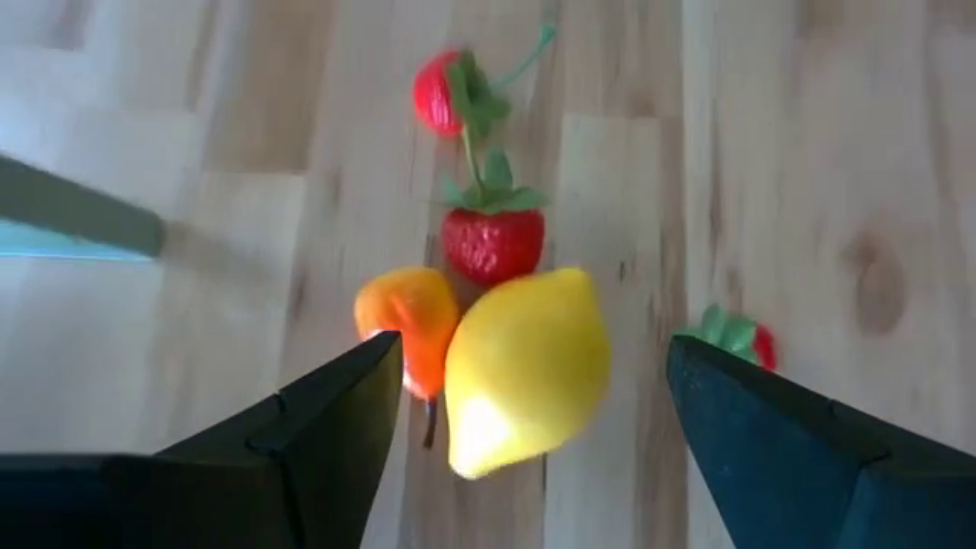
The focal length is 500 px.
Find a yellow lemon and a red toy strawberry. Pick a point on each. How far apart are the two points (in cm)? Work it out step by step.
Yellow lemon: pixel (529, 348), depth ≈ 12.4 cm
Red toy strawberry: pixel (493, 231), depth ≈ 14.0 cm
Difference across the image ≈ 3.2 cm
Depth difference = 14.0 - 12.4 = 1.6 cm
Straight-line distance = √(difference across the image² + depth difference²) = √(3.2² + 1.6²) = 3.6 cm
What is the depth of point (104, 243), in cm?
14.2
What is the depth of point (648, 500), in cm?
15.1
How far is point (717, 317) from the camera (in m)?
0.15
